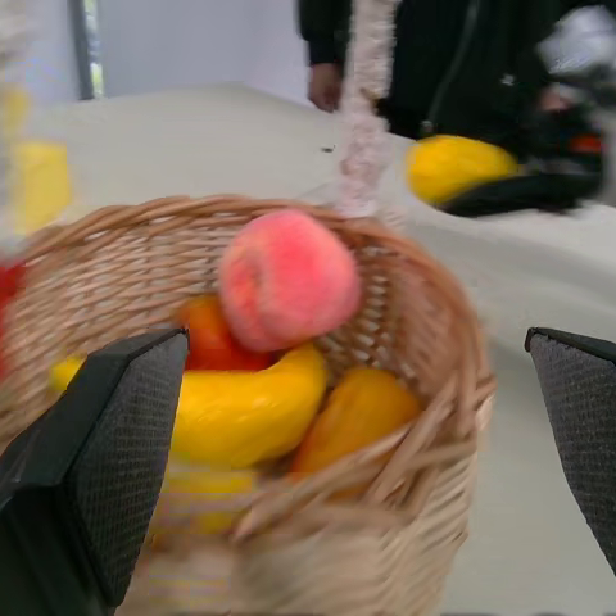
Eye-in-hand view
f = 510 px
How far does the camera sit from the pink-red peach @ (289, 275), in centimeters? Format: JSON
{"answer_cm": 21.9}
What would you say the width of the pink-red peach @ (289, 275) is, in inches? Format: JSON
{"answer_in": 2.5}
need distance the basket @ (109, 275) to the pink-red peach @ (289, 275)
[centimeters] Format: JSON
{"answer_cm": 9.8}
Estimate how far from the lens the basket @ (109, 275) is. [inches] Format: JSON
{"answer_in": 10.0}
